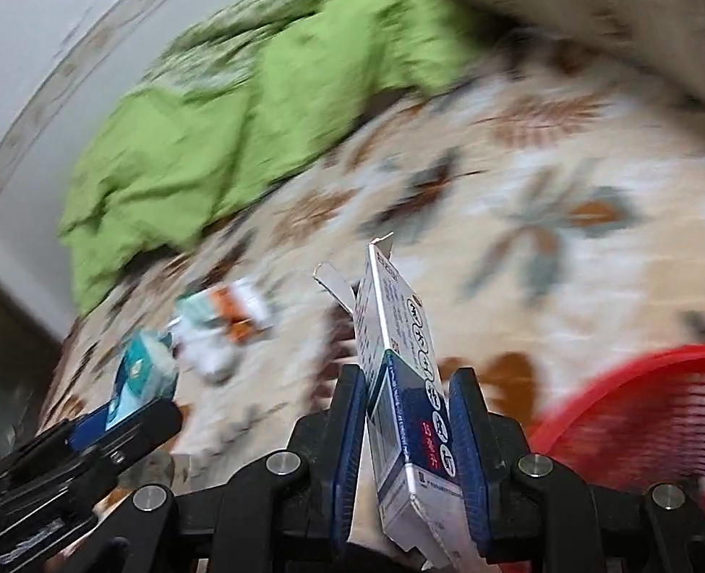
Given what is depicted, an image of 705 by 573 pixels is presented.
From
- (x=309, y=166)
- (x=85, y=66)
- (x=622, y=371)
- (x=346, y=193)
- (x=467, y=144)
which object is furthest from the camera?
(x=85, y=66)

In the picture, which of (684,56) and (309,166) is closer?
(684,56)

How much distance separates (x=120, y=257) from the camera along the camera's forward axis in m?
0.84

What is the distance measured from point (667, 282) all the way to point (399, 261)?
0.808ft

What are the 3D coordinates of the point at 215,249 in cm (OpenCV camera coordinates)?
(-24.4, -6.2, 76.2)

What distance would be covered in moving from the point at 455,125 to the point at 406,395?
518 mm

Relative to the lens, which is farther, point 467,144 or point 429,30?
point 429,30

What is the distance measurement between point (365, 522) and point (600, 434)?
0.538 ft

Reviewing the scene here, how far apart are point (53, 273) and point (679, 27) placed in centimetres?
161.6

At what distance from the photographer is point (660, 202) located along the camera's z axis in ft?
0.89

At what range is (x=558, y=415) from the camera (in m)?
0.22

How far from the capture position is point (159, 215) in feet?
2.61

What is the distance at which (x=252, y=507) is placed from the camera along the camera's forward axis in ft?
0.23

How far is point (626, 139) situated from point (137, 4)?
3.698 feet

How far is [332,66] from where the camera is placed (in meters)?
0.71

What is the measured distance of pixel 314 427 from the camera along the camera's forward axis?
3.93 inches

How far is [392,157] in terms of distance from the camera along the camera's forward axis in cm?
59.2

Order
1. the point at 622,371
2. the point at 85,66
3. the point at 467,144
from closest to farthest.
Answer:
the point at 622,371, the point at 467,144, the point at 85,66

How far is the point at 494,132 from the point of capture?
485 mm

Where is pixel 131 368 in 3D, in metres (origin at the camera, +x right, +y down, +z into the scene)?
(-0.099, 0.037, 0.179)

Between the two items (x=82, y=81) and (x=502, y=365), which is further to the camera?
(x=82, y=81)

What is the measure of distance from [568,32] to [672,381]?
0.50 meters

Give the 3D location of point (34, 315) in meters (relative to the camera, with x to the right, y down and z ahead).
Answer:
(-1.086, 0.115, 1.222)
